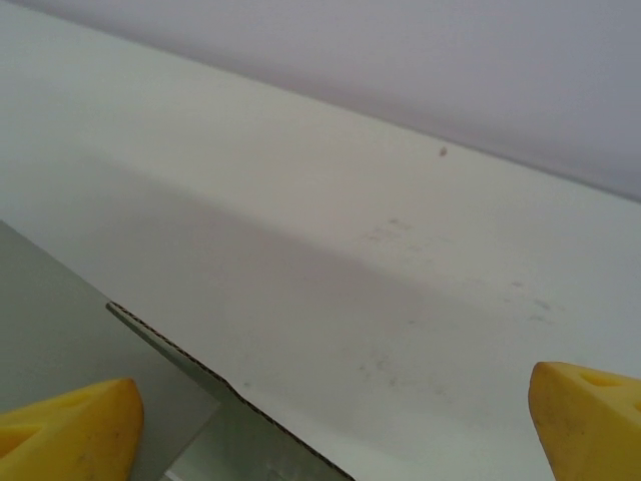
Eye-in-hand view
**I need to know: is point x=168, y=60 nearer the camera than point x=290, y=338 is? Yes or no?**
No.

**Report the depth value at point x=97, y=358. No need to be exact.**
I'd estimate 11cm.

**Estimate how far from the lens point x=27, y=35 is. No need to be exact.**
Around 47cm.

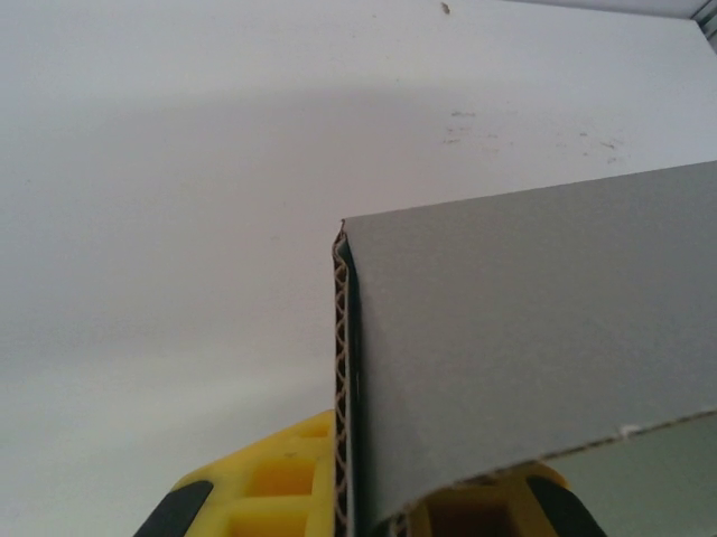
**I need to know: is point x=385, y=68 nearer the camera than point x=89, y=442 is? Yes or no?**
No.

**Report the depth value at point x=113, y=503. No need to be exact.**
I'd estimate 19cm.

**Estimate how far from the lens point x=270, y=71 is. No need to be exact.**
Around 31cm.

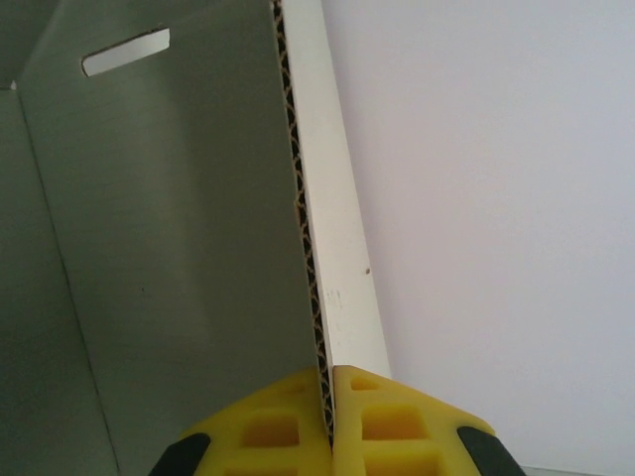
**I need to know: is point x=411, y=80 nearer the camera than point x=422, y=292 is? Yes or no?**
Yes.

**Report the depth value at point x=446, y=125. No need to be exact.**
I'd estimate 43cm.

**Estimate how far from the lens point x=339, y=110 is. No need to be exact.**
Around 46cm.

